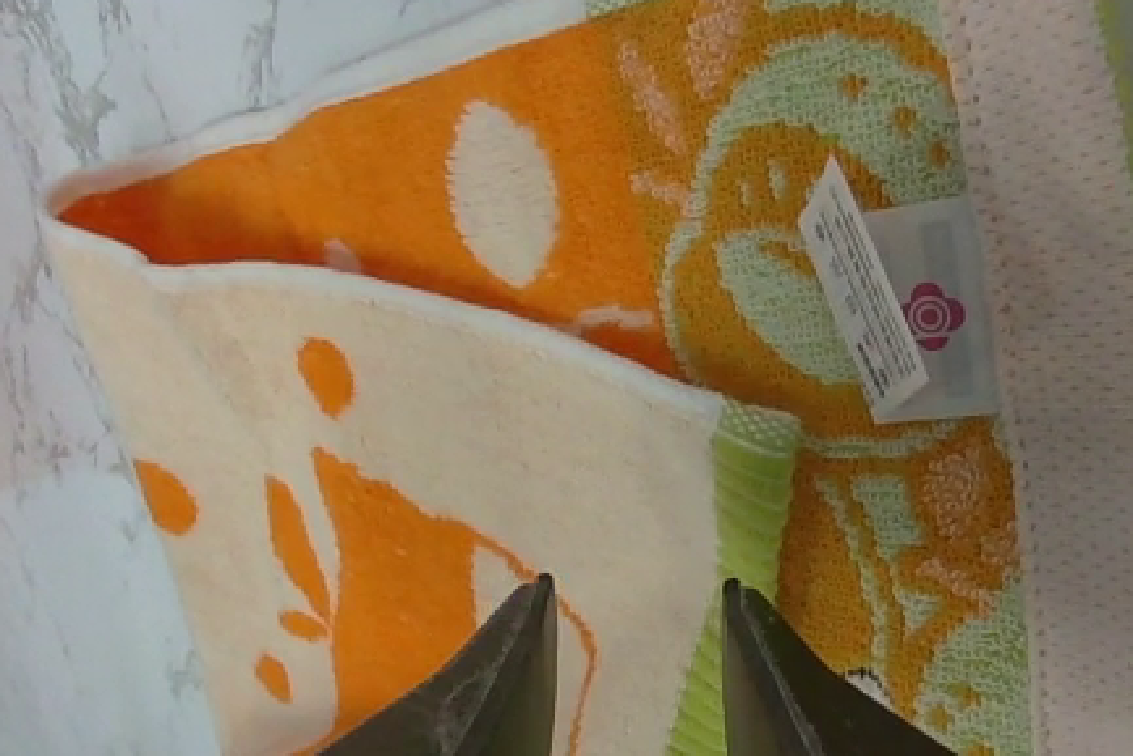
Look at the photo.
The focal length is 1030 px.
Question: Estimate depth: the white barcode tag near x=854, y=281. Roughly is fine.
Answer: 14 cm.

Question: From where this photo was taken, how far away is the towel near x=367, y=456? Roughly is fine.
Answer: 23 cm.

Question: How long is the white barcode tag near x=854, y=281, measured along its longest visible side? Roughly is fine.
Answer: 3 cm.

